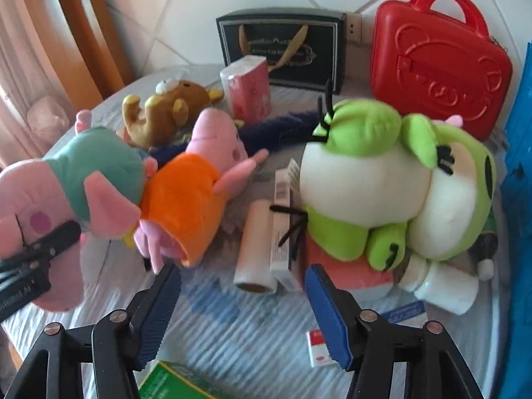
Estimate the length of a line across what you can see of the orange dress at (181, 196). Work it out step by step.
Actual size ≈ 8.4 cm
Edges: (158, 171), (215, 233)
Apparent size = √((215 - 158)² + (233 - 171)²) = 84 px
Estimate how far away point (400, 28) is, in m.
0.261
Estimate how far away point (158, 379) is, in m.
0.168
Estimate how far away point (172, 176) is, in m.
0.225
